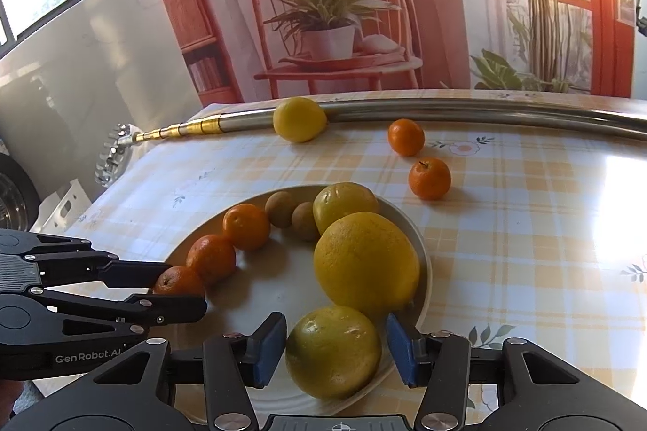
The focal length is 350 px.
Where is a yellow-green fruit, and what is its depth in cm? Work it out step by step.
Location: (334, 353)
Edges: (290, 374), (377, 331)
Size in the image = √((377 - 290)² + (374 - 331)²) = 97 px
True size ≈ 3.9 cm
Distance = focal length · true size / size in the image = 350 · 3.9 / 97 = 14.1 cm
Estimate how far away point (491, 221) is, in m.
0.248
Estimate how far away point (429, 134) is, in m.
0.364
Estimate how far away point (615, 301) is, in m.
0.168
